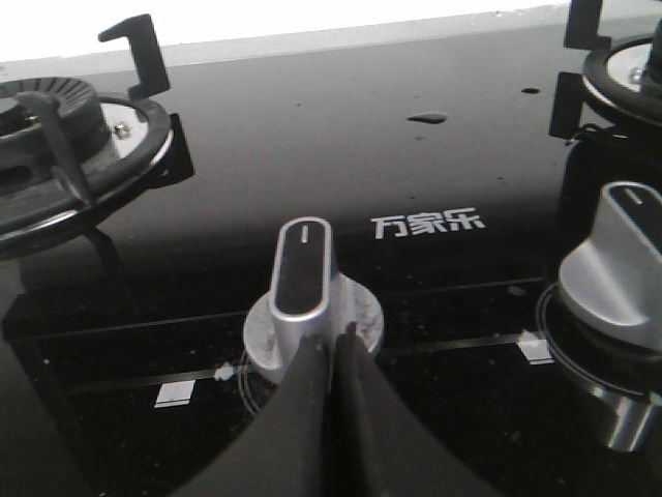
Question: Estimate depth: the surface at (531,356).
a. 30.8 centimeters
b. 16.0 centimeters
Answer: b

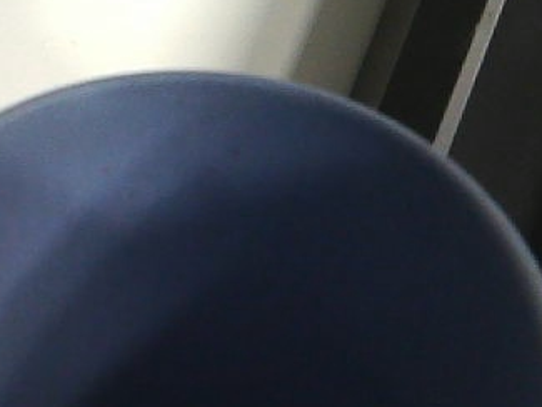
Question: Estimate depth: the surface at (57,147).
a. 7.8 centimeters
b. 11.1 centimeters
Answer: b

